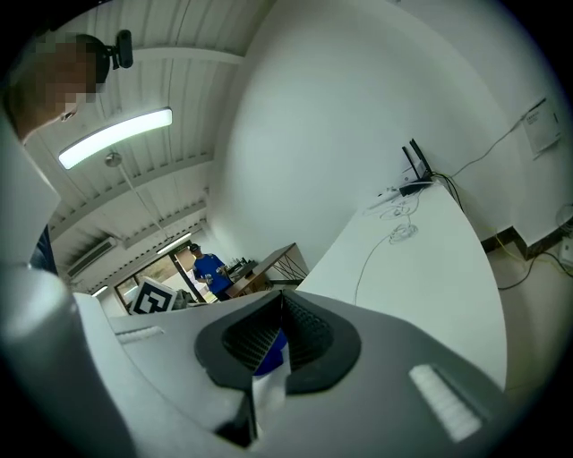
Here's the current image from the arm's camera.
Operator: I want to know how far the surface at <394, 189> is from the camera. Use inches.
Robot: 25.4 inches.
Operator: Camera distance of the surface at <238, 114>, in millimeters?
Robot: 1232 millimeters.
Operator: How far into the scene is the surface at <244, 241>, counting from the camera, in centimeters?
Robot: 252.4 centimeters.
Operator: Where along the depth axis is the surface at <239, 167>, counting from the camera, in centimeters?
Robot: 165.4 centimeters.
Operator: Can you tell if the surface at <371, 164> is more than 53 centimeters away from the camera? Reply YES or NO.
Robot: YES.
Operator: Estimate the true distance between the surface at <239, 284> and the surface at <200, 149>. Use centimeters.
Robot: 212.8 centimeters.
